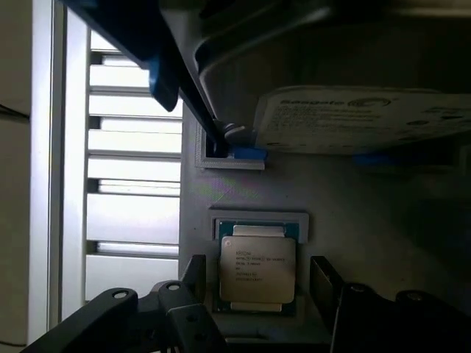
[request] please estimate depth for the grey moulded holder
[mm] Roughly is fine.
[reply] 161
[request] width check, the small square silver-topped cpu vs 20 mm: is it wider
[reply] yes
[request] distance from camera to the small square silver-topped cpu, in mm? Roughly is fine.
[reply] 158
